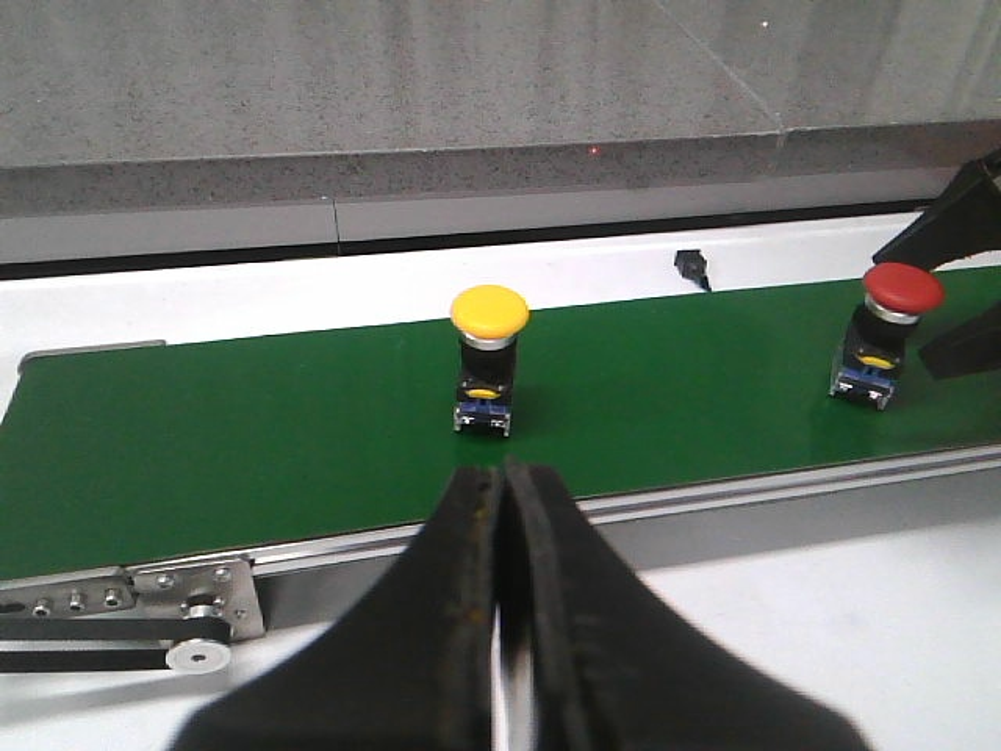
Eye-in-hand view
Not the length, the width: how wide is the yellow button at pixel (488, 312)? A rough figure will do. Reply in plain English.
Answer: The estimated width of the yellow button at pixel (488, 312) is 0.04 m.
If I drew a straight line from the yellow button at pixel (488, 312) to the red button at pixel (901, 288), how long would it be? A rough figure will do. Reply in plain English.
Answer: Measured in 3D, the distance from the yellow button at pixel (488, 312) to the red button at pixel (901, 288) is 0.21 m.
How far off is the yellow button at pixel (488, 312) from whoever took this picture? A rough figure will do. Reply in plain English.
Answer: The camera sees the yellow button at pixel (488, 312) at a depth of 0.36 m.
